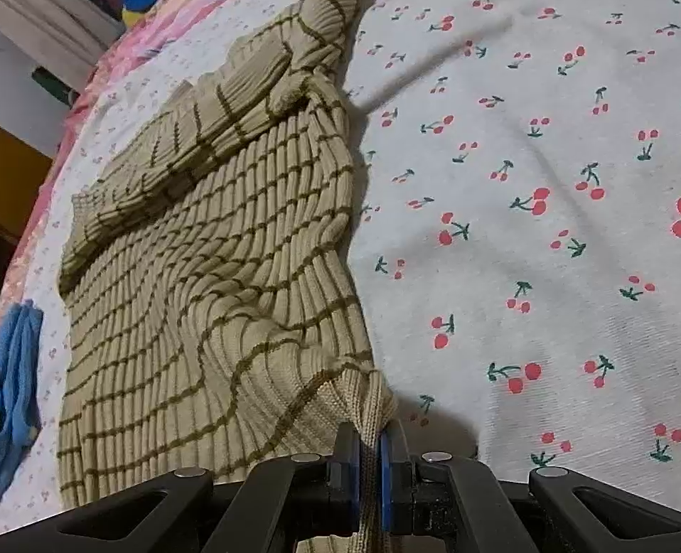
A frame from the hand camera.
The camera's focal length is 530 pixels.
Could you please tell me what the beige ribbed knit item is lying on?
It is lying on a white sheet printed with red cherries.
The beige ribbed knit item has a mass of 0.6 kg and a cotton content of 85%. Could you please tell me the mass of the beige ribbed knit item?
0.6 kg
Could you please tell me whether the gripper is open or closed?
The gripper is closed, with fabric pinched between its jaws.
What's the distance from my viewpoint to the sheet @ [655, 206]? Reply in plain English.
That's 6.4 in.
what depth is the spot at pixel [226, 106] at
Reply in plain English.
Roughly 14.9 in from the viewpoint.
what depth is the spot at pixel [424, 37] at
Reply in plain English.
11.5 in or so.
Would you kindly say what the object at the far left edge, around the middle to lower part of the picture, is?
It is a bunched-up piece of blue fabric.
